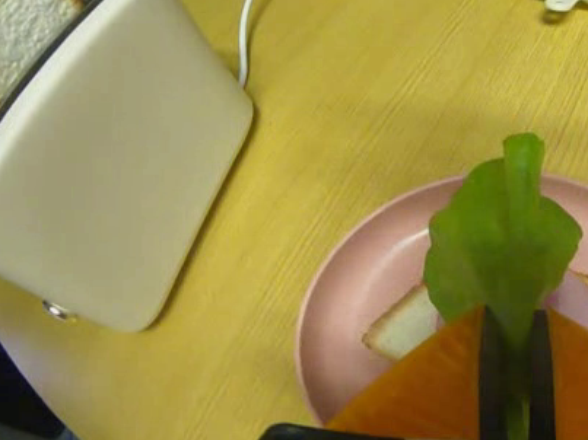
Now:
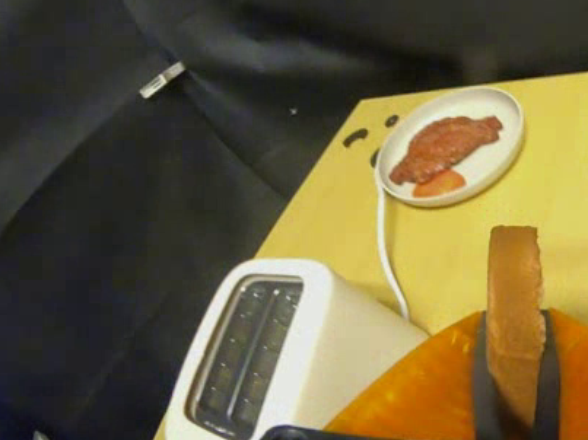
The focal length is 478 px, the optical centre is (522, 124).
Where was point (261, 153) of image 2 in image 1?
out of view
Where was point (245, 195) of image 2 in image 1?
out of view
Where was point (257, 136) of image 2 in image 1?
out of view
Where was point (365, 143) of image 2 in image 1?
out of view
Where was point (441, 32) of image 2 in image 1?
out of view
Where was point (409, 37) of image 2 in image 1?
out of view
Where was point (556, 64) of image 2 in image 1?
out of view
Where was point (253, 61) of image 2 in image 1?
out of view
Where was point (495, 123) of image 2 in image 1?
out of view
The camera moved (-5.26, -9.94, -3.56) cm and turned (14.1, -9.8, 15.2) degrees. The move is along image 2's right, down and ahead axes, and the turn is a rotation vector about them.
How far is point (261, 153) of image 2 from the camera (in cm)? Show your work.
In image 1: out of view, so can't triangulate
Depth by eye ≈ 91.8 cm
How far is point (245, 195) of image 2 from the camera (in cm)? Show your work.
In image 1: out of view, so can't triangulate
Depth by eye ≈ 88.7 cm
